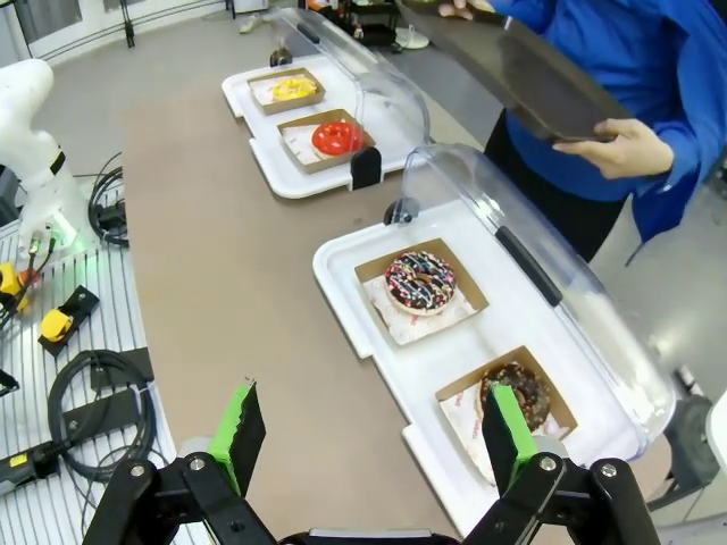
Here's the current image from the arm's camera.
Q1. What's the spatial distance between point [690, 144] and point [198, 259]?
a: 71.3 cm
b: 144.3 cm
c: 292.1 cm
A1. a

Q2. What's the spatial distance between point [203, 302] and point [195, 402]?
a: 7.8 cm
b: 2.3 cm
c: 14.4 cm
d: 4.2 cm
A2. c

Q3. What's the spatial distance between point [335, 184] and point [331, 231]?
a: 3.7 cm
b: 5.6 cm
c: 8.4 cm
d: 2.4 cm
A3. c

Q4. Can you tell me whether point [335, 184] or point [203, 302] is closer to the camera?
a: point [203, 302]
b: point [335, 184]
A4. a

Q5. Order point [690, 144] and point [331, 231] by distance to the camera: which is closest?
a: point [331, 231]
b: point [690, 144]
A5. b

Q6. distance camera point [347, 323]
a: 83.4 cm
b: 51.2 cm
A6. b

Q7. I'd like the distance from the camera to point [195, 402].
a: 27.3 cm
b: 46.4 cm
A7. b

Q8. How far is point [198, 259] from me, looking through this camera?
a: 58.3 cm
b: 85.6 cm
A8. a

